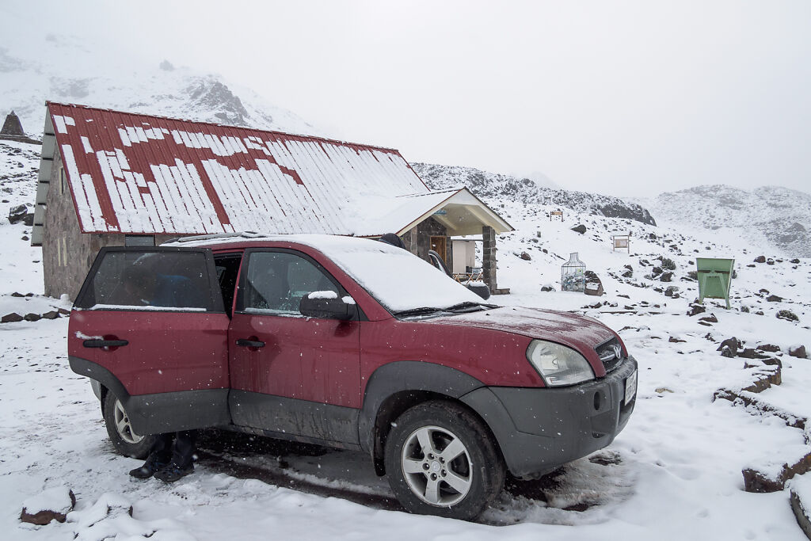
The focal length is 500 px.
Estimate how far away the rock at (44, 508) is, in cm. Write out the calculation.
Edge pixels: (20, 511), (75, 502)
True size ≈ 34.8 cm
Apparent size = √((75 − 20)² + (511 − 502)²) = 56 px
Depth = focal length × true size ÷ apparent size = 500 × 34.8 ÷ 56 = 310.7 cm
